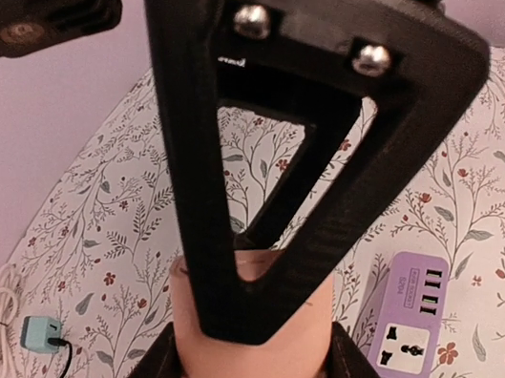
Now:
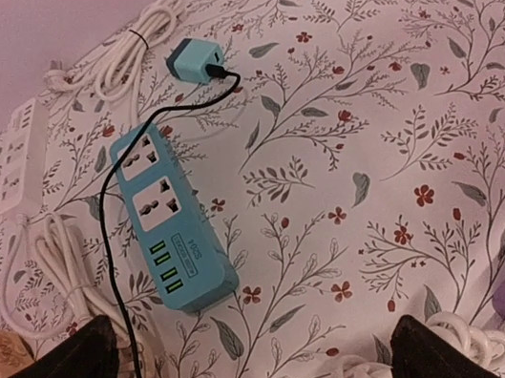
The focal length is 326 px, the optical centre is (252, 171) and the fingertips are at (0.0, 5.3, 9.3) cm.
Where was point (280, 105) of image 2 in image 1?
[111, 355]
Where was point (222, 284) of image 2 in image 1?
out of view
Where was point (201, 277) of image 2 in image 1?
out of view
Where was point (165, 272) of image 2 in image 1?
out of view
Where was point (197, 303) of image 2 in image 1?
out of view
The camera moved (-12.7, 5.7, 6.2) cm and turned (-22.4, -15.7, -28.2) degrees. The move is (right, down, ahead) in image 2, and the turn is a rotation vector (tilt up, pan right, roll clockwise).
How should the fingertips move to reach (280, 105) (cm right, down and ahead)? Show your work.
In image 1: (111, 355)
Lens distortion: too large to triangulate
Depth: about 28.5 cm
Right of the camera = (x - centre x) * depth / focal length = (280 - 252) * 28.5 / 326 = 2.4 cm
Down from the camera = (y - centre y) * depth / focal length = (105 - 171) * 28.5 / 326 = -5.8 cm
Offset = (right, down, depth) - fingertips = (2.4, -5.8, 28.5) - (0.0, 5.3, 9.3) = (2.4, -11.1, 19.2) cm
Between the fingers? no
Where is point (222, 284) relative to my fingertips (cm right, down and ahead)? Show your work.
In image 1: out of view, so can't triangulate
Depth: about 20.2 cm
Right of the camera: about -1.9 cm
Down from the camera: about 7.3 cm
Offset = (right, down, depth) - fingertips = (-1.9, 7.3, 20.2) - (0.0, 5.3, 9.3) = (-1.9, 2.0, 10.9) cm
Between the fingers? no
